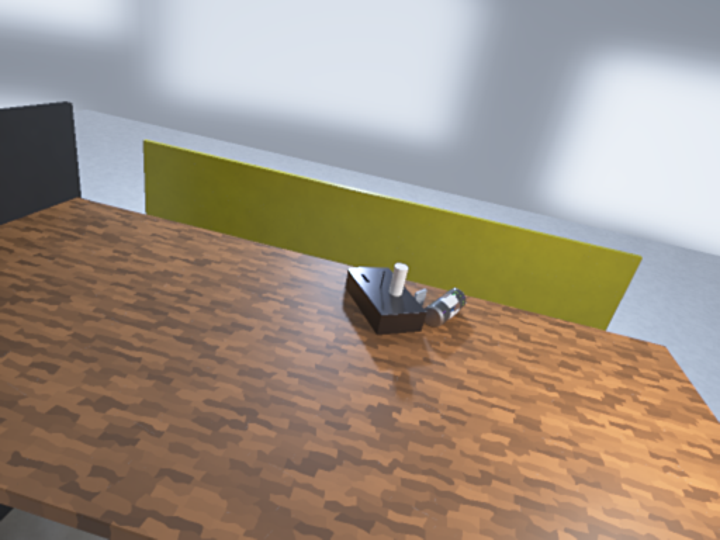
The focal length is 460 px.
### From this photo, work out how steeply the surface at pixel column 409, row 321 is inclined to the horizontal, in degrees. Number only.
90

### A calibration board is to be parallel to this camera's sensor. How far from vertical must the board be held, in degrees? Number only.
26

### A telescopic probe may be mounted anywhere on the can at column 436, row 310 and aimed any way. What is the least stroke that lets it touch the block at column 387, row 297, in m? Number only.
0.016

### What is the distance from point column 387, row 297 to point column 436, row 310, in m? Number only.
0.113

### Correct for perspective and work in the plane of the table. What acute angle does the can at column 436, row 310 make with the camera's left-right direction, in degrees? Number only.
54

